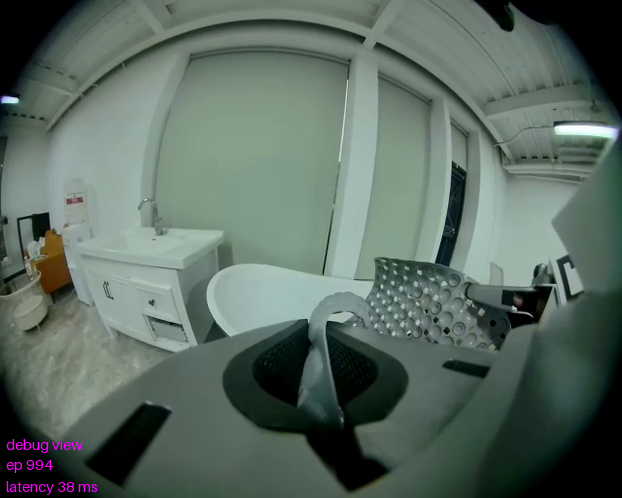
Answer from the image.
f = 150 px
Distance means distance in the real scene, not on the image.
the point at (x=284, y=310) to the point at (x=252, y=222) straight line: 27.7 in.
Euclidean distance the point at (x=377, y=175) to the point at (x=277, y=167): 33.4 in.
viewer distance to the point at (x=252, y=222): 42.8 in.
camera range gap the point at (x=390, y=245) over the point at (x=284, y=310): 15.1 in.
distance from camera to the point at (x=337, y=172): 43.2 in.
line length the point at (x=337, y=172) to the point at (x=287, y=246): 28.8 in.
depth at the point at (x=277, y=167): 39.6 in.
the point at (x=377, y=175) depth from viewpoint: 45.0 in.
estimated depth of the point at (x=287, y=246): 47.1 in.
